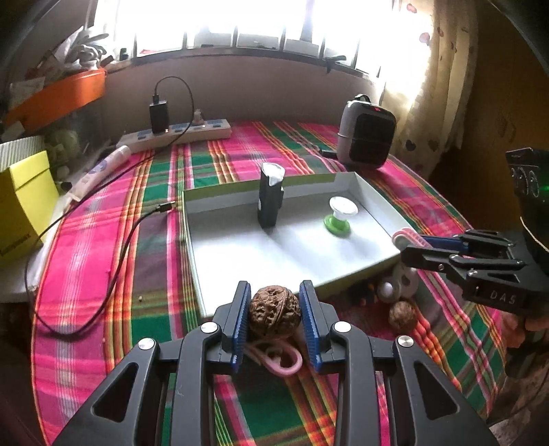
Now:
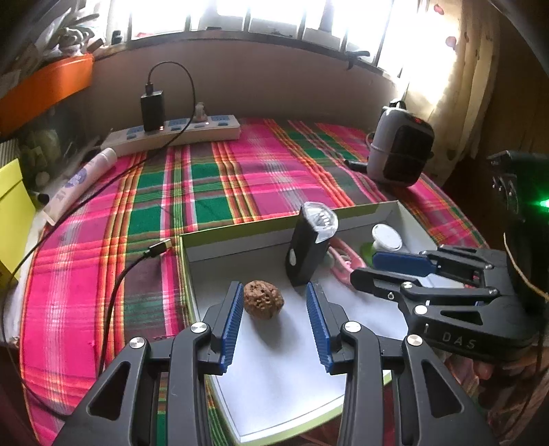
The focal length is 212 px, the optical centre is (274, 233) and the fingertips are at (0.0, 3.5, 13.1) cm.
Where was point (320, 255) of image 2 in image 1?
[277, 198]
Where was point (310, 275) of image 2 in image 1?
[274, 217]
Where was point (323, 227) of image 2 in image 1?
[273, 172]
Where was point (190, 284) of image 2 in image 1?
[187, 226]
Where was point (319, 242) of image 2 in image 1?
[272, 185]
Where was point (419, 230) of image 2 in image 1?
[380, 198]
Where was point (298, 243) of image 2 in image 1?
[260, 191]
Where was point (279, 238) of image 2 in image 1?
[254, 198]
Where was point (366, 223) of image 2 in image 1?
[327, 191]
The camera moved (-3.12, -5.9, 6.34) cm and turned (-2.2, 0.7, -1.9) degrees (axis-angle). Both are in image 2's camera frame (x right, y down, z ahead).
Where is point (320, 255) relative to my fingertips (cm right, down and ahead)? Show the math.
Same point in image 1: (277, 198)
Lens distortion: small
Corrected for the turn = (277, 198) rotated by (2.2, -0.7, 1.9) degrees = (276, 190)
Disparity in y = 190 - 255 = -65 px
Pixels from centre = 190 - 233 = -43 px
Depth = (focal length * move down - pixels from centre * move ahead) / disparity = (212 * (-5.9) - (-43) * 6.34) / (-65) = (-1250.8 - (-272.62)) / (-65) = -978.18 / (-65) = 15.0 cm
Right of the camera = (x - centre x) * depth / focal length = (320 - 274) * 15.0 / 212 = 3.3 cm
Down from the camera = (y - centre y) * depth / focal length = (255 - 233) * 15.0 / 212 = 1.6 cm
Offset = (right, down, depth) - fingertips = (3.3, 1.6, 15.0) - (0.0, 3.5, 13.1) = (3.3, -1.9, 1.9) cm
Between the fingers? no
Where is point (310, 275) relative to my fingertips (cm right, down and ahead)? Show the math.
Same point in image 1: (274, 217)
Lens distortion: small
Corrected for the turn = (274, 217) rotated by (2.2, -0.7, 1.9) degrees = (272, 209)
Disparity in y = 209 - 275 = -66 px
Pixels from centre = 209 - 233 = -24 px
Depth = (focal length * move down - pixels from centre * move ahead) / disparity = (212 * (-5.9) - (-24) * 6.34) / (-66) = (-1250.8 - (-152.16)) / (-66) = -1098.64 / (-66) = 16.6 cm
Right of the camera = (x - centre x) * depth / focal length = (310 - 274) * 16.6 / 212 = 2.8 cm
Down from the camera = (y - centre y) * depth / focal length = (275 - 233) * 16.6 / 212 = 3.3 cm
Offset = (right, down, depth) - fingertips = (2.8, 3.3, 16.6) - (0.0, 3.5, 13.1) = (2.8, -0.2, 3.5) cm
Between the fingers? no
